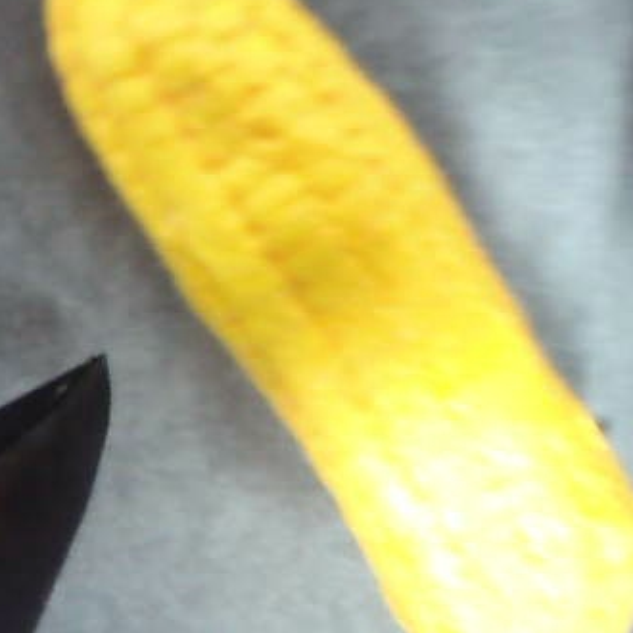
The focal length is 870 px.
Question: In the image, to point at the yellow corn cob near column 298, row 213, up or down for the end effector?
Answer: up

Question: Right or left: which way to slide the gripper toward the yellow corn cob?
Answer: left

